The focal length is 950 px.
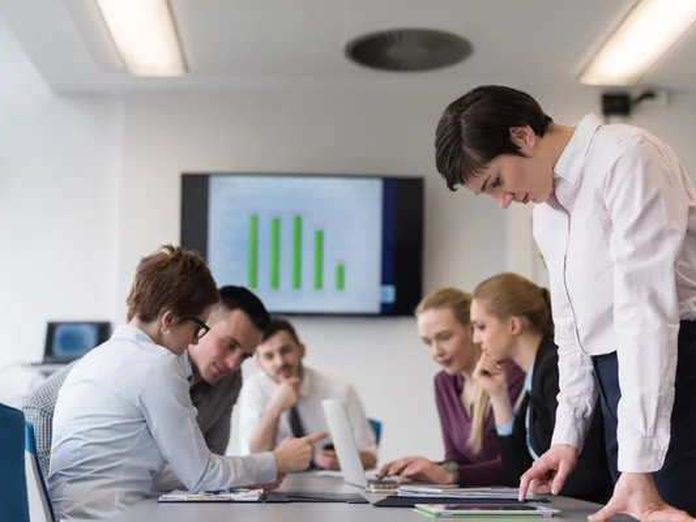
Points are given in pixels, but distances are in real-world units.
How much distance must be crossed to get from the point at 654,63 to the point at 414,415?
2208 mm

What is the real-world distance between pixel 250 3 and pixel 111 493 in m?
2.46

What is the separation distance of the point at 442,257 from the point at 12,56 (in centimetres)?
265

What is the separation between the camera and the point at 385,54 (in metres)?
4.66

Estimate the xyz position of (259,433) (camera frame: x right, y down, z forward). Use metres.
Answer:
(-0.37, 0.71, 3.91)

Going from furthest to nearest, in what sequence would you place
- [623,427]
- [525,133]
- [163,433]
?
1. [163,433]
2. [525,133]
3. [623,427]

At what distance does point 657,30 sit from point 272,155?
2067 mm

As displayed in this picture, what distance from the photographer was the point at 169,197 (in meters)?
5.14

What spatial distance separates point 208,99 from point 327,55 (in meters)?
0.85

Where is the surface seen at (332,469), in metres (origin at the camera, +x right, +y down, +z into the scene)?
(-0.06, 0.77, 3.53)

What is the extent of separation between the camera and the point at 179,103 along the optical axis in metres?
5.19

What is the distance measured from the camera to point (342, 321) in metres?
5.14

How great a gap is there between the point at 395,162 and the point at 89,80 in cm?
170

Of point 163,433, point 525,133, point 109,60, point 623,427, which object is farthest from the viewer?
point 109,60

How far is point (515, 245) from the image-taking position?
5149 mm

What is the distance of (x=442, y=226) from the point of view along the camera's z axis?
17.1 ft

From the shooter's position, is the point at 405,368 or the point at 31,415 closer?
the point at 31,415

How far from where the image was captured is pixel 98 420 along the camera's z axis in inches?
88.3

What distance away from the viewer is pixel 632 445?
1366mm

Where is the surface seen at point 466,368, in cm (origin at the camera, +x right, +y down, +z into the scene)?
(45, 41, 361)

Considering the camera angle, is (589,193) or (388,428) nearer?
(589,193)

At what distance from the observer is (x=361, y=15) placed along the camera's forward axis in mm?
4145

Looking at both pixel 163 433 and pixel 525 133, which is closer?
pixel 525 133
